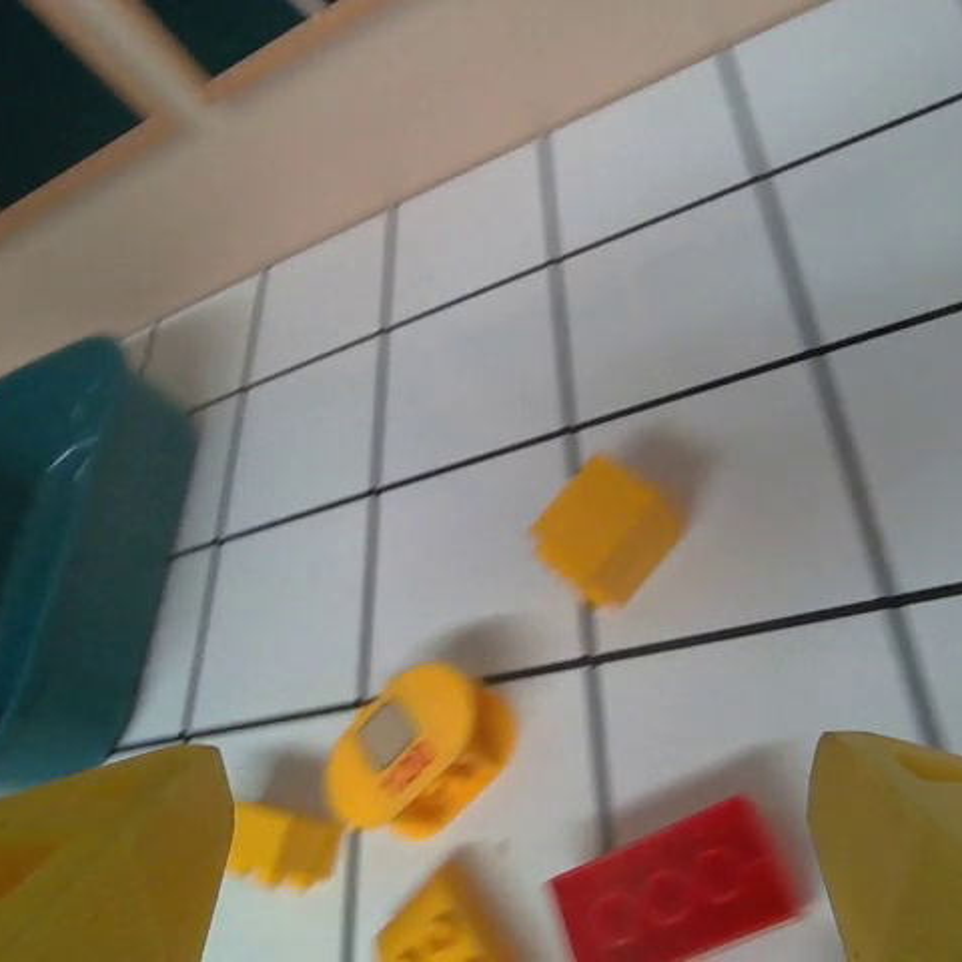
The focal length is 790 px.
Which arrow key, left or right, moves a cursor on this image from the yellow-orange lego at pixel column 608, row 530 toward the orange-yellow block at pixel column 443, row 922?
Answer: Left
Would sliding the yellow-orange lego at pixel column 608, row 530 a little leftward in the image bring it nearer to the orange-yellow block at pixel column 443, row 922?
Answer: Yes
